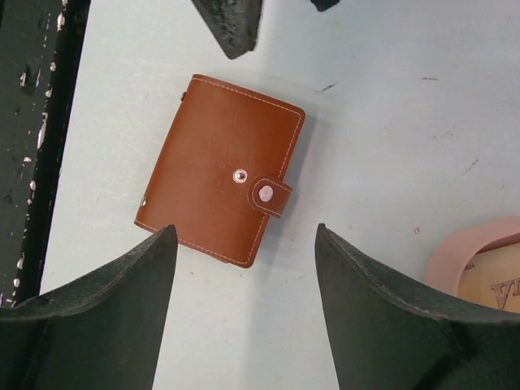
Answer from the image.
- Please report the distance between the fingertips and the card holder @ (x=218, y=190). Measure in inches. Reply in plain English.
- The card holder lies roughly 2.8 inches from the fingertips.
